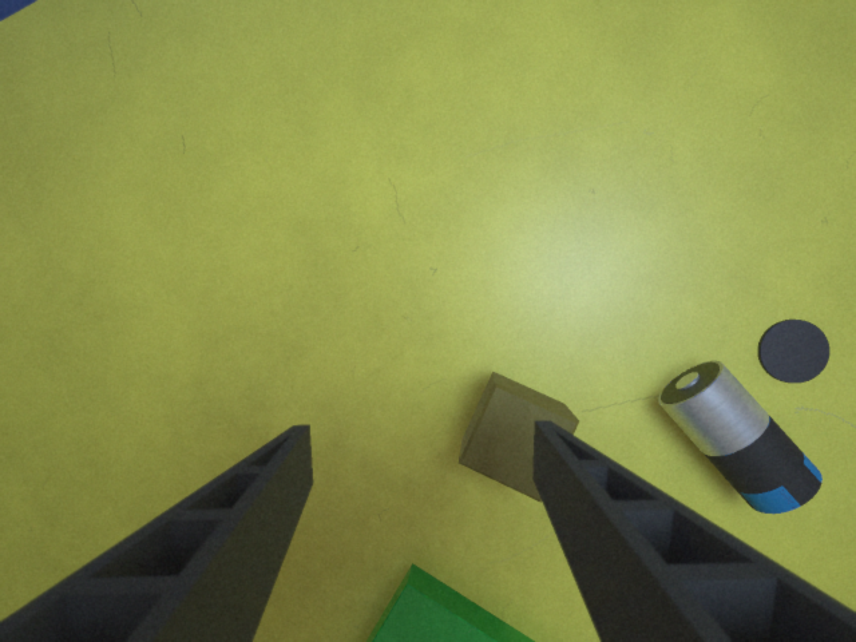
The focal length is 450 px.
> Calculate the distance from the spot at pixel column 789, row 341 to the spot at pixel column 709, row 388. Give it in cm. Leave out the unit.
5
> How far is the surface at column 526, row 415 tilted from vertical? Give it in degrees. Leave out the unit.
90
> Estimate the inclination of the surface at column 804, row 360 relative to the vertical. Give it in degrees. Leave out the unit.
90
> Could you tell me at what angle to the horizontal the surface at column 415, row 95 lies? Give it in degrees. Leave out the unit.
0
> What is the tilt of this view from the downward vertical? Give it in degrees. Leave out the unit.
7
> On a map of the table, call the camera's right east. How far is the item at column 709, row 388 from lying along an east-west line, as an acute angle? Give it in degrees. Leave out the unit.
49
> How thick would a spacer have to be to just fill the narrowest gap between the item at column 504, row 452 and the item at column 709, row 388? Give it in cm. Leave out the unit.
3
